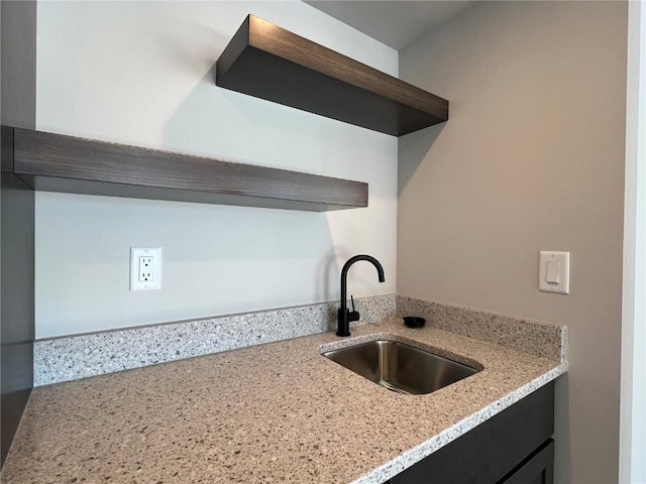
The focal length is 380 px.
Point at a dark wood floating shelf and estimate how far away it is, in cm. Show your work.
Pixel: (323, 82)
Opposite edges: (224, 49), (444, 120)
Span in pixels = √((444 - 224)² + (120 - 49)²) = 231 px
Real span ≈ 58.2 cm
Depth = focal length × real span / span in pixels = 380 × 58.2 / 231 = 95.7 cm
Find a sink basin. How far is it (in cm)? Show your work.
Pixel: (401, 366)
Opposite edges: (324, 354), (479, 370)
Span in pixels = √((479 - 324)² + (370 - 354)²) = 156 px
Real span ≈ 44.3 cm
Depth = focal length × real span / span in pixels = 380 × 44.3 / 156 = 107.9 cm
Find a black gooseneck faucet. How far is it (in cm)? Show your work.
Pixel: (343, 308)
Opposite edges: (338, 335), (365, 255)
Span in pixels = √((365 - 338)² + (335 - 255)²) = 84 px
Real span ≈ 23.9 cm
Depth = focal length × real span / span in pixels = 380 × 23.9 / 84 = 108.1 cm
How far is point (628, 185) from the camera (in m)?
0.827
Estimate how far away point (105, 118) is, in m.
0.838
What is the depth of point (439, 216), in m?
1.189
